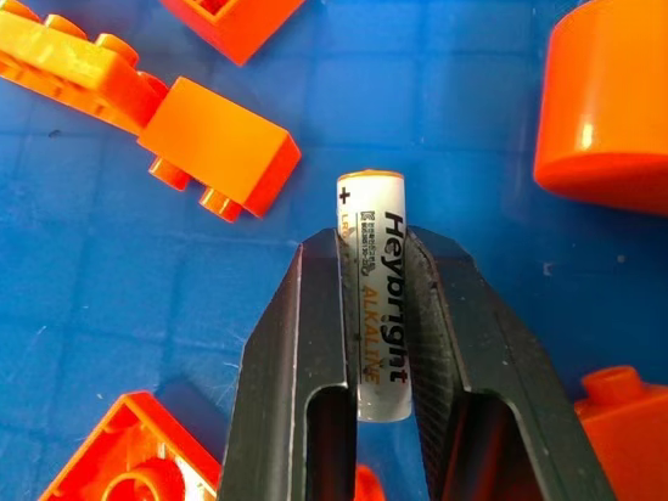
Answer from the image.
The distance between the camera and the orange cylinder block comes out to 0.080m.
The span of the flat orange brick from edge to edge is 0.021m.
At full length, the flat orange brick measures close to 0.037m.
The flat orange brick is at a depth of 0.117m.
